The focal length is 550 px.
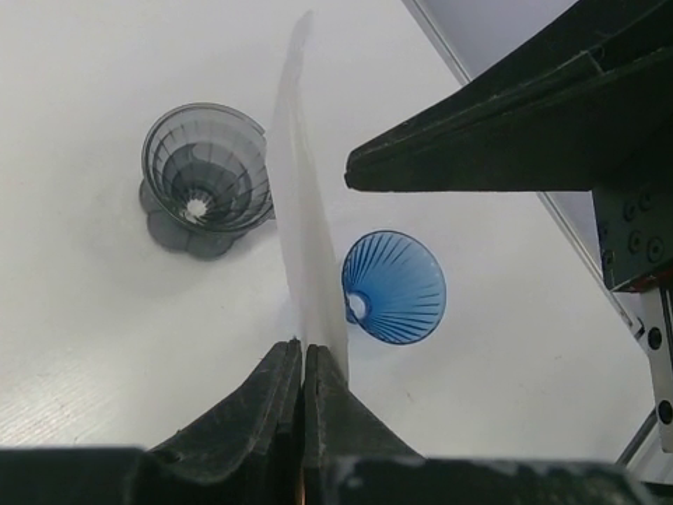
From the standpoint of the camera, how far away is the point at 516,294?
598mm

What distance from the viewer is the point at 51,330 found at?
39.6cm

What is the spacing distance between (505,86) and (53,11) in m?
0.473

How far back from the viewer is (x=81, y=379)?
39.4 centimetres

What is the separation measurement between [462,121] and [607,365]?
1.891ft

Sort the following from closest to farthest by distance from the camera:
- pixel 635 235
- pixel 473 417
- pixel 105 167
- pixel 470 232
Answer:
pixel 635 235
pixel 105 167
pixel 473 417
pixel 470 232

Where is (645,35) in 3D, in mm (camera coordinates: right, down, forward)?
(66, -46, 121)

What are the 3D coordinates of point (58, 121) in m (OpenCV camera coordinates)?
(-0.228, -0.107, 0.448)

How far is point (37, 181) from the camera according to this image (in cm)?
42.6

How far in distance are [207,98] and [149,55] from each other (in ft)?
0.208

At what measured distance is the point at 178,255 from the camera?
454 mm

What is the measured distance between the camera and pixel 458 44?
2.349 feet

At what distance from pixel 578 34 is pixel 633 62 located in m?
0.014

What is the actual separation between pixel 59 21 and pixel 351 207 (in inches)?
12.00

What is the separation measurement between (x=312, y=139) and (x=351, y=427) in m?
0.486

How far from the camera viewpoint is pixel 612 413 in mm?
604

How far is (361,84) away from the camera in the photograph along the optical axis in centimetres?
59.8

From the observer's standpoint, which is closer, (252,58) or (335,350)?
(335,350)

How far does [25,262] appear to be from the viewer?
40.3 cm

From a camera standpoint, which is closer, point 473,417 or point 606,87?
point 606,87

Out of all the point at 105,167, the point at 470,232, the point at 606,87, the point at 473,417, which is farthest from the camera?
the point at 470,232

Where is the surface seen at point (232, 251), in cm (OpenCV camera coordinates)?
(-9.0, -0.1, 47.6)
